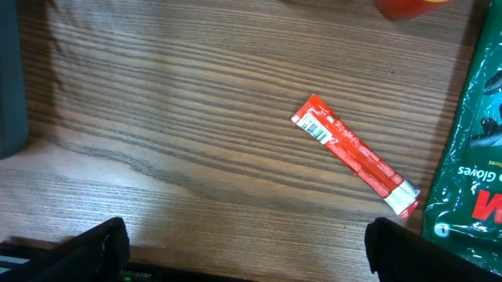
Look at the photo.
Query: Would the slim red stick sachet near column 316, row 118 remain out ahead of the end effector after it moves 10 centimeters forward?
Result: yes
Query: How much further along its pointing direction must the tool tip go to reach the level of the green pouch? Give it in centimeters.
Result: 11.9
Query: Please check if the fingers are aligned to the slim red stick sachet within 2.9 centimeters.
Result: no
Query: How far should you strafe to line up with the green pouch? Give it in centimeters. Count right as positive.
Result: 20.8
